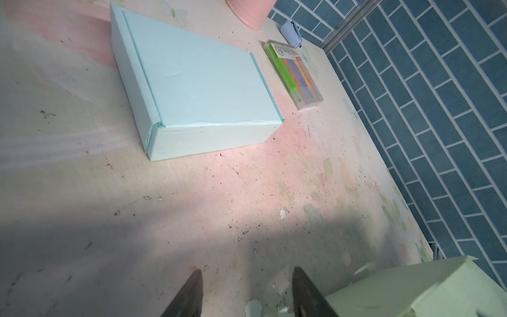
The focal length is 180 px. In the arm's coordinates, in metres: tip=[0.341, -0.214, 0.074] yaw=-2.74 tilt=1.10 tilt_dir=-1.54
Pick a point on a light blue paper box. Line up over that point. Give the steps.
Light blue paper box: pixel (203, 103)
Where the gripper would land: (197, 278)
Gap right in the image ≈ -0.030 m (measured parallel to the ground, though from here the point appears right of the landing spot)
Gap up in the image ≈ 0.122 m
Image right, in the arm's axes = (cos(yaw), sin(yaw)) = (cos(-2.74), sin(-2.74)) = (-0.920, -0.391)
Image up, in the arm's axes = (-sin(yaw), cos(yaw)) = (0.391, -0.920)
Move = gap right × image right + gap up × image up = -0.030 × (-0.920, -0.391) + 0.122 × (0.391, -0.920) = (0.075, -0.101) m
New position = tip + move = (0.341, -0.214) + (0.075, -0.101) = (0.416, -0.315) m
Length of the move = √(0.075² + (-0.101)²) = 0.126 m
Lined up already (within 0.02 m)? 0.126 ≥ 0.02, so no
